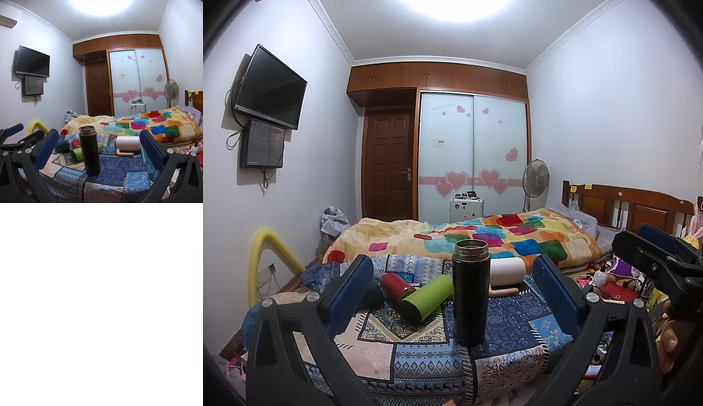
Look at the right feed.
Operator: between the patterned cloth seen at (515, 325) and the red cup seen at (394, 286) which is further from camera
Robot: The red cup
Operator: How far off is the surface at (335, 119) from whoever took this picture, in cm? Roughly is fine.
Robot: About 186 cm
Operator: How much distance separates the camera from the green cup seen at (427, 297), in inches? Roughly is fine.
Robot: About 15 in
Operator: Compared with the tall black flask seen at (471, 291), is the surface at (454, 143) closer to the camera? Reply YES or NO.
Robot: NO
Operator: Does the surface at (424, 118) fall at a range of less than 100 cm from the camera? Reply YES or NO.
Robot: NO
